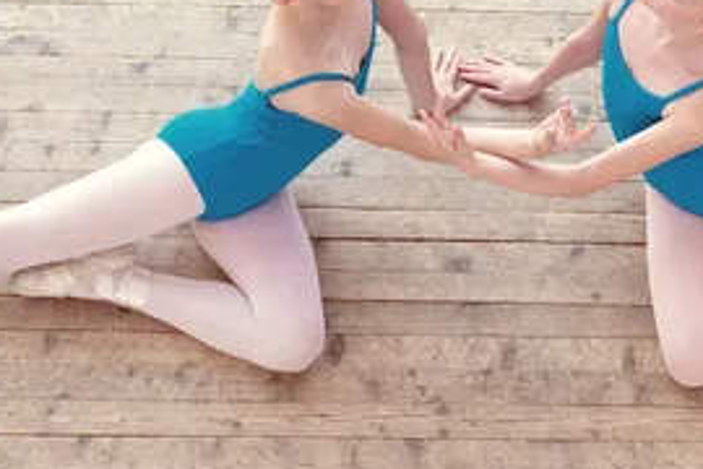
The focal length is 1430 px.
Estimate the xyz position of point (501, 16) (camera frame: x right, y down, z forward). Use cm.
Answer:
(29, -42, 275)

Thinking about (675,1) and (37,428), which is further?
(37,428)

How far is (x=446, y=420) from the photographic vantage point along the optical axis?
2.40 metres

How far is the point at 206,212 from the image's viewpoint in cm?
235

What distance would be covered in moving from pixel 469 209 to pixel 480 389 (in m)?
0.34

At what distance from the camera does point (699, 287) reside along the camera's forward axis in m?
2.34

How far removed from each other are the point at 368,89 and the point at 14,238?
0.71 meters

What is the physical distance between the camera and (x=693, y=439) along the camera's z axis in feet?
7.76

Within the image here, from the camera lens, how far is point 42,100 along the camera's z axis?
2690 millimetres

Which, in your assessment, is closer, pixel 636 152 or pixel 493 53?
pixel 636 152

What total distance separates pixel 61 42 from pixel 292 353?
31.7 inches

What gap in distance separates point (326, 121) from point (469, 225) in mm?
528

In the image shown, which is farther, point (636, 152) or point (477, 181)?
point (477, 181)

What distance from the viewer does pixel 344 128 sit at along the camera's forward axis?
212 centimetres

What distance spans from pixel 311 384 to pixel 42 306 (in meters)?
0.48

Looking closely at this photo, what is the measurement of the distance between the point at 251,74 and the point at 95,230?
505mm

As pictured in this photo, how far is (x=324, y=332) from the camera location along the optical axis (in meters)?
2.42

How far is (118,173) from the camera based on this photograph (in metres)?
2.31

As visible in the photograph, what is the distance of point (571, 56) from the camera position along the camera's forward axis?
2.48 meters

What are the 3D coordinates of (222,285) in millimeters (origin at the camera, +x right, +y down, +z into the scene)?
(-216, 85, 2434)

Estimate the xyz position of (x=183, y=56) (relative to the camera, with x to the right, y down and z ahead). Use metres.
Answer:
(-0.32, -0.34, 2.72)
